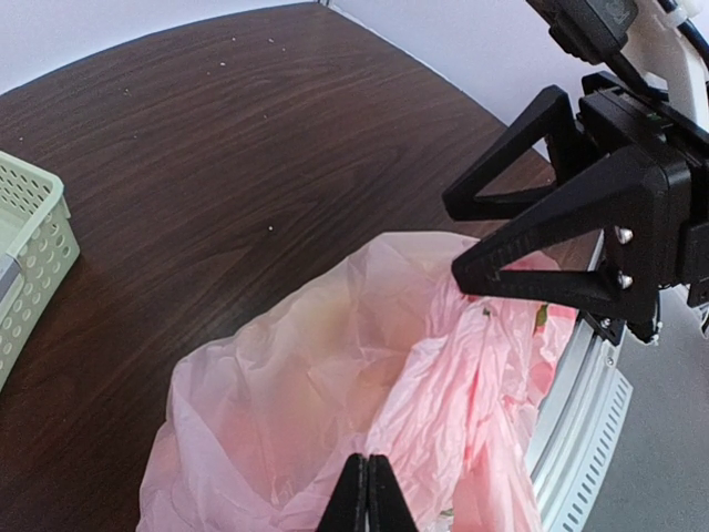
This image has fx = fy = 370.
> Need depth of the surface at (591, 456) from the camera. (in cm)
29.2 cm
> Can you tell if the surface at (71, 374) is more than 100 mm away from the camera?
Yes
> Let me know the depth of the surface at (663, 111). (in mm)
93 mm
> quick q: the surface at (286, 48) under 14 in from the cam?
No
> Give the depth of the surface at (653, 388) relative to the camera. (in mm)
363 mm
